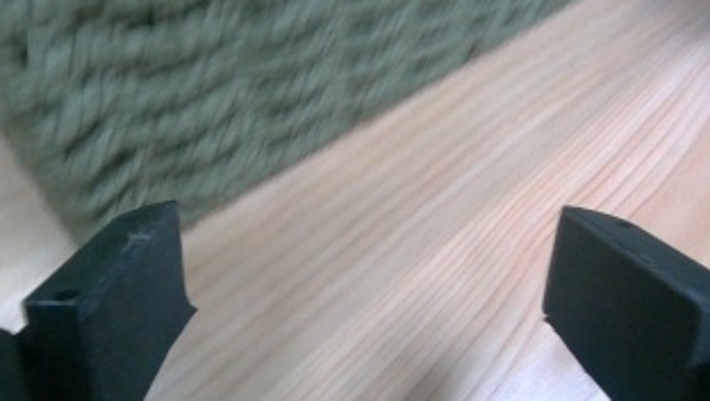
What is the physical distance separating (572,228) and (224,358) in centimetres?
8.2

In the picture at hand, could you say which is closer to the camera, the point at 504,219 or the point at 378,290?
the point at 378,290

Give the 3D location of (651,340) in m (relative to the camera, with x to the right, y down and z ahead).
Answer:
(0.044, 0.021, 0.075)

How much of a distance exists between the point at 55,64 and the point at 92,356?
1.90 inches

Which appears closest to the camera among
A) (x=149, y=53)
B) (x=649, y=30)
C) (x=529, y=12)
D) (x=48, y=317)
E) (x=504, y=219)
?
(x=48, y=317)

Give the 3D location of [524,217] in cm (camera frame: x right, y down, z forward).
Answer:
(5.3, 0.5, 15.8)

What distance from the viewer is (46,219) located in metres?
0.130

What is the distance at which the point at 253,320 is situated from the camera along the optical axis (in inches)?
4.84

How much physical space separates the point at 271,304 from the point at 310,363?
0.060ft

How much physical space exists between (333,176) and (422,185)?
2.8 cm

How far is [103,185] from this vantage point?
0.094m

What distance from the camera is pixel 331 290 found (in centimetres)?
13.2

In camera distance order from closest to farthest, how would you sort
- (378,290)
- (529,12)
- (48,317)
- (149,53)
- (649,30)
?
1. (48,317)
2. (149,53)
3. (378,290)
4. (529,12)
5. (649,30)

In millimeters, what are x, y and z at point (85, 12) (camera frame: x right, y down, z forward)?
(-43, -30, 76)

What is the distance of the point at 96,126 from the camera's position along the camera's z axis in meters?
0.093

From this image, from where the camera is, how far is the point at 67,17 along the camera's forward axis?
0.075 meters

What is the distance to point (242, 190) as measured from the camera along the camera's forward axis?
14.2 centimetres

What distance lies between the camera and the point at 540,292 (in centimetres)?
14.2

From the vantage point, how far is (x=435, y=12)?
0.151 metres

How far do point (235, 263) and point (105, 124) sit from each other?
0.052 meters

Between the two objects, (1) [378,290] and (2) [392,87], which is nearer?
(1) [378,290]

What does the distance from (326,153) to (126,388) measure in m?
0.102

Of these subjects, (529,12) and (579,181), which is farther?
(529,12)
